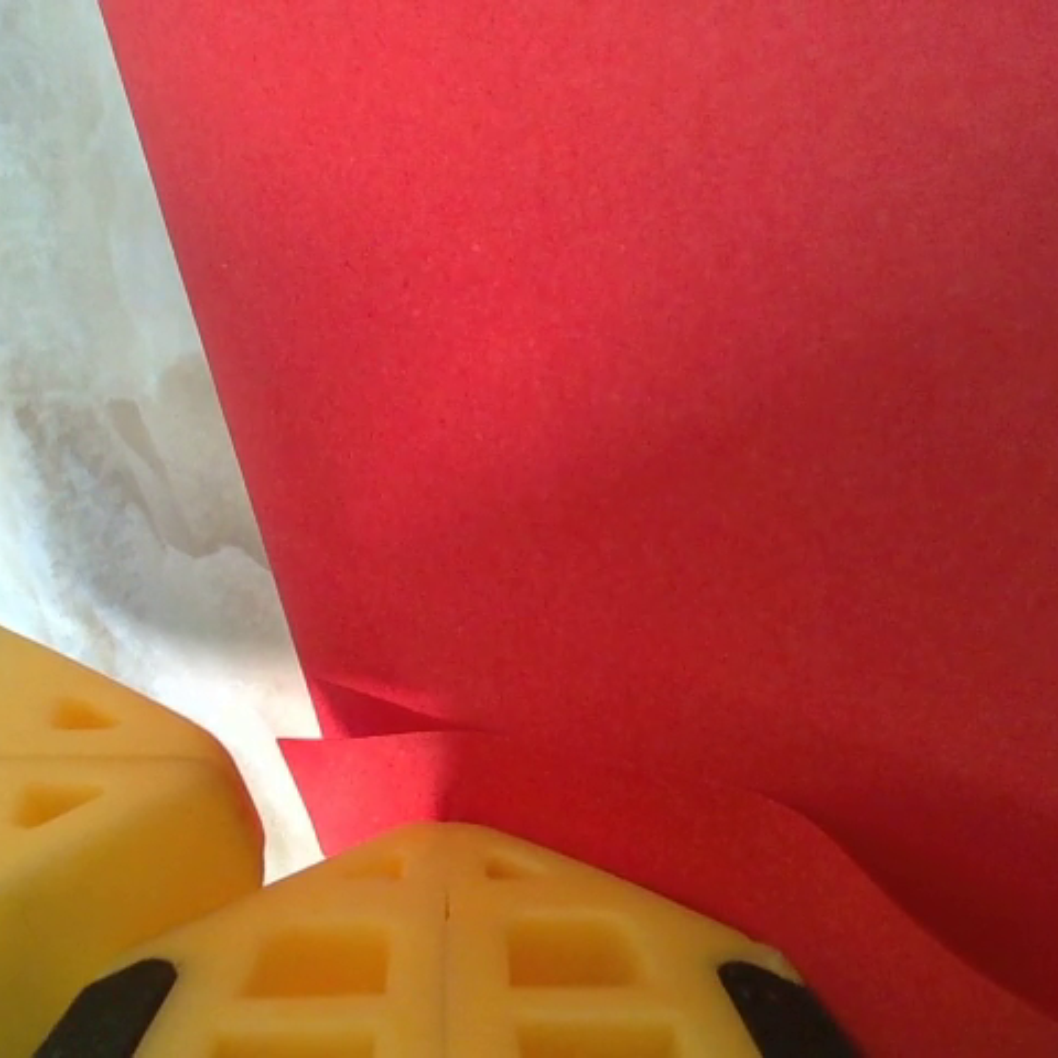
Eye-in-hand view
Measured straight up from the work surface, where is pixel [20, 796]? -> roughly 4 cm
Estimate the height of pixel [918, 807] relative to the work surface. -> roughly 0 cm
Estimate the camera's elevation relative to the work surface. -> roughly 5 cm
